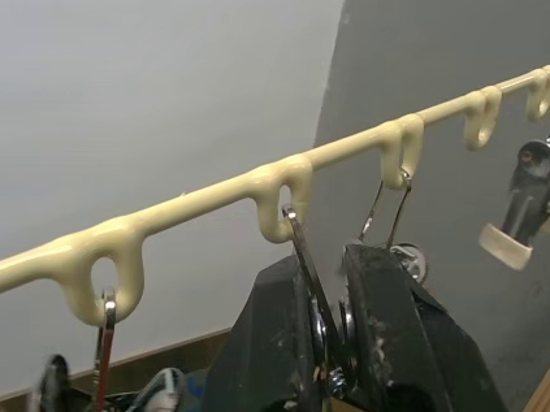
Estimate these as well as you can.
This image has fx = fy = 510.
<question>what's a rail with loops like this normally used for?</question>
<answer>It's for hanging small items so they stay organized and easy to reach.</answer>
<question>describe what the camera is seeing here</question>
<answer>A cream-coloured rail with molded loops runs diagonally across a grey and white background, with metal hooks hanging from several loops and dark gripper fingers in the foreground.</answer>
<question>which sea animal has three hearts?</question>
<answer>An octopus has three hearts.</answer>
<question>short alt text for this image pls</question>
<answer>Gripper at a cream hanging rail</answer>
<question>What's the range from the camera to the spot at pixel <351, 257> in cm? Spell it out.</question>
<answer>nine centimetres</answer>
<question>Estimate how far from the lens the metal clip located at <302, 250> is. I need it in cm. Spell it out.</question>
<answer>eleven centimetres</answer>
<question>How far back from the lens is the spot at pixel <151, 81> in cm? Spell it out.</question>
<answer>seventy-six centimetres</answer>
